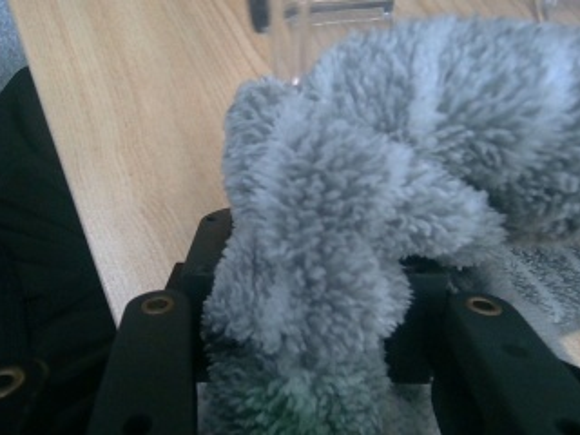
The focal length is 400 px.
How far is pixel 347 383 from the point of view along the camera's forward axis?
0.220 feet

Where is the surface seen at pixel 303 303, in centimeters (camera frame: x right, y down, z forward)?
(0.2, 1.5, 6.7)

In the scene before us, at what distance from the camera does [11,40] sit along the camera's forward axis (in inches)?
36.48

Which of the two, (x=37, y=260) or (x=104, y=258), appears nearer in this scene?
(x=104, y=258)

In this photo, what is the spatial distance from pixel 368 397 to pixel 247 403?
0.021 m

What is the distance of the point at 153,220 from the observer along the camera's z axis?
0.462ft

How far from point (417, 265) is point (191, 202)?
0.294 ft

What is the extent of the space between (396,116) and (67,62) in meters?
0.152

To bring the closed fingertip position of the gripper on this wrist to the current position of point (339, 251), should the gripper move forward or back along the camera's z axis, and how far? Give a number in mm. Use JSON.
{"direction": "back", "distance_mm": 45}

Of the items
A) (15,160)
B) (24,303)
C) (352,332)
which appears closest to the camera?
(352,332)

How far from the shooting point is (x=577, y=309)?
0.101 metres

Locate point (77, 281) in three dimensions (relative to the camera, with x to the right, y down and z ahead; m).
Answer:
(-0.126, 0.038, 0.224)

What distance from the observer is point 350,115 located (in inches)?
2.93

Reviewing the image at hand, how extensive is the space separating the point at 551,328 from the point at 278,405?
0.244 ft

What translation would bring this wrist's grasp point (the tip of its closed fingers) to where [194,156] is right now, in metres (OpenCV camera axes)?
(-0.036, -0.029, 0.035)

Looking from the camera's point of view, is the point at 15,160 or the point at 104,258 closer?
the point at 104,258

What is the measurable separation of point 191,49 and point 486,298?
143 millimetres

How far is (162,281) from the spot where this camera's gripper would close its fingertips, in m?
0.052

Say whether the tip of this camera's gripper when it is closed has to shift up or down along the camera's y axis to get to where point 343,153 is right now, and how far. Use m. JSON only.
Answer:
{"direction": "up", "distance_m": 0.018}

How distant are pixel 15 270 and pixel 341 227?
228mm

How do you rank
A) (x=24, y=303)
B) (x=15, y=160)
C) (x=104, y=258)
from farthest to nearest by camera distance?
(x=15, y=160)
(x=24, y=303)
(x=104, y=258)

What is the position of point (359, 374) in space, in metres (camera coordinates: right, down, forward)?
(0.012, 0.027, 0.068)

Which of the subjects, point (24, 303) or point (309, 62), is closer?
point (309, 62)

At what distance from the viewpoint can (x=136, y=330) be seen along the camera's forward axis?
63 mm

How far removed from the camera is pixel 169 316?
6.7 cm

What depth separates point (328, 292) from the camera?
0.219 feet

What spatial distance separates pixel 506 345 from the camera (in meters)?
0.064
